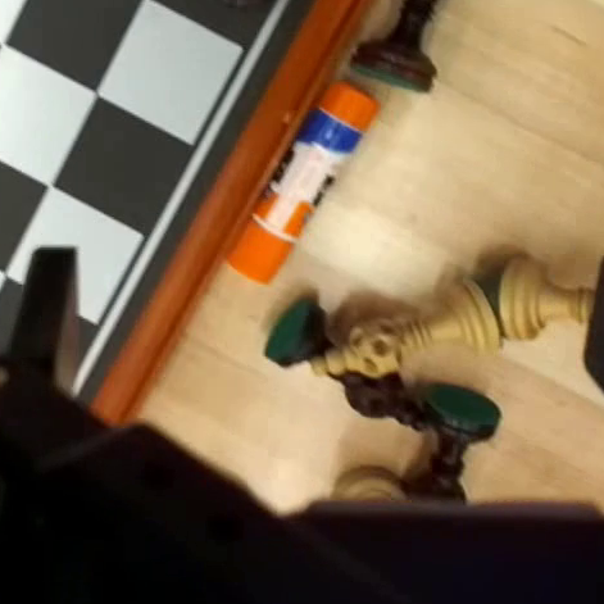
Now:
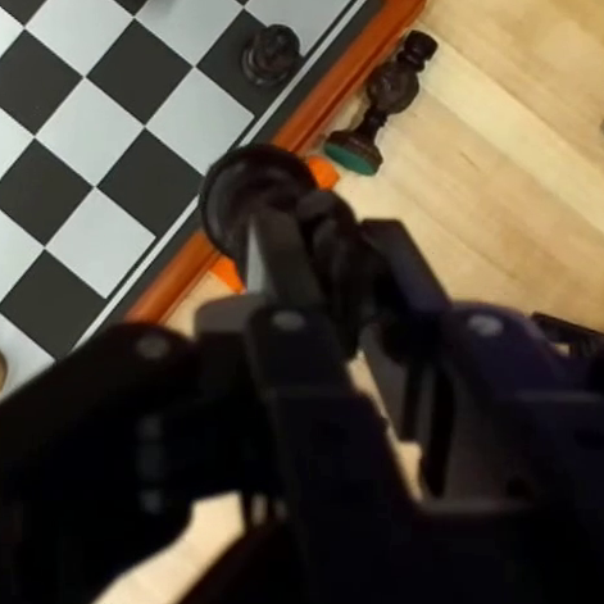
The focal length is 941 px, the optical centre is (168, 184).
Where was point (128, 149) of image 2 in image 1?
[83, 128]
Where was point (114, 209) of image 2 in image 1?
[82, 209]
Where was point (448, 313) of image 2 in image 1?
on the gripper
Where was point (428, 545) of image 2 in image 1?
on the gripper
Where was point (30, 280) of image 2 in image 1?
out of view
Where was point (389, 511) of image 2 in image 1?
on the gripper
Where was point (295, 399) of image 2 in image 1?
on the gripper
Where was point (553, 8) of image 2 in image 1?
out of view
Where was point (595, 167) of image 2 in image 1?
out of view
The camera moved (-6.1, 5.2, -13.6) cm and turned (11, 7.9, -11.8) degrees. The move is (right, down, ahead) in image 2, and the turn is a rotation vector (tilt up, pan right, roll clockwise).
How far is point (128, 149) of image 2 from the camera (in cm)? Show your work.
Match in image 1: (83, 128)
Lens distortion: small
Corrected for the turn = (83, 128) rotated by (-11, -7.9, 11.8) degrees = (-56, 279)
Disparity in x = -56 - 128 = -184 px
Pixels from centre = -56 - 168 = -224 px
Depth = (focal length × move right - pixels from centre × move ahead) / disparity = (941 × (-6.1) - (-224) × (-13.6)) / (-184) = (-5740.1 - 3046.4) / (-184) = -8786.5 / (-184) = 47.8 cm
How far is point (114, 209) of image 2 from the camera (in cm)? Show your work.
Match in image 1: (82, 209)
Lens distortion: small
Corrected for the turn = (82, 209) rotated by (-11, -7.9, 11.8) degrees = (-77, 362)
Disparity in x = -77 - 114 = -191 px
Pixels from centre = -77 - 168 = -245 px
Depth = (focal length × move right - pixels from centre × move ahead) / disparity = (941 × (-6.1) - (-245) × (-13.6)) / (-191) = (-5740.1 - 3332) / (-191) = -9072.1 / (-191) = 47.5 cm
